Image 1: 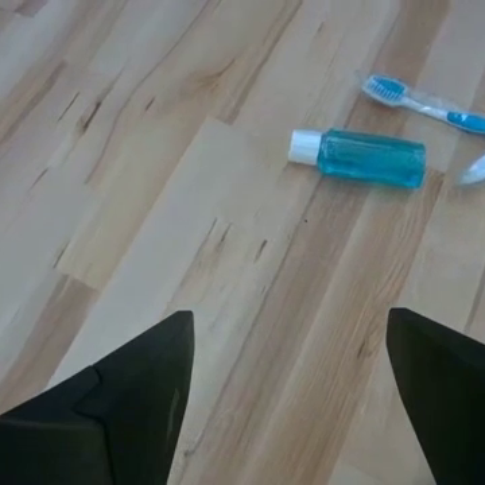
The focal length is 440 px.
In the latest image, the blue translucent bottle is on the right.
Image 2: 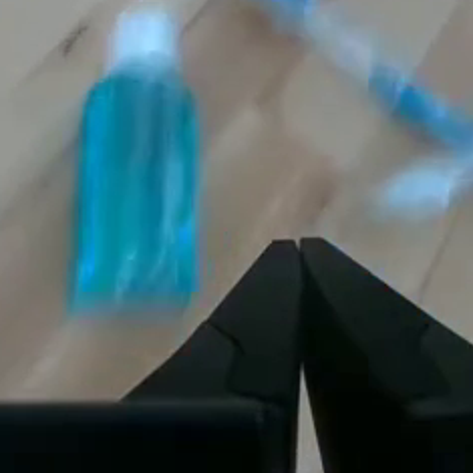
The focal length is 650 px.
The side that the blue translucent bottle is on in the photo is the left.
